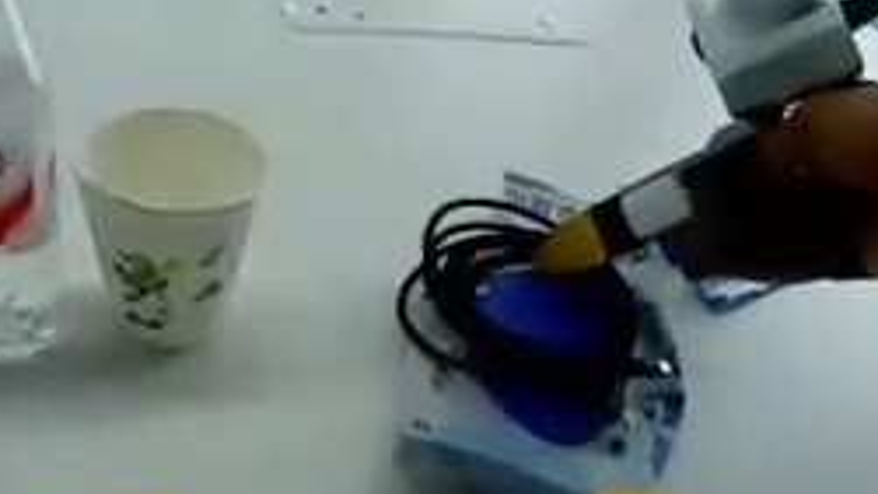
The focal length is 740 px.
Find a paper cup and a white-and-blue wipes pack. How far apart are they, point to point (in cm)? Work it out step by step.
Paper cup: at (169, 225), depth ≈ 24.6 cm
White-and-blue wipes pack: at (477, 443), depth ≈ 26.0 cm
Difference across the image ≈ 13.5 cm
Depth difference = 26.0 − 24.6 = 1.4 cm
Straight-line distance = √(difference across the image² + depth difference²) = √(13.5² + 1.4²) = 13.6 cm
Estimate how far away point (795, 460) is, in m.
0.30
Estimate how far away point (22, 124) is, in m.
0.21
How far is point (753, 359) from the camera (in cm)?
35.8
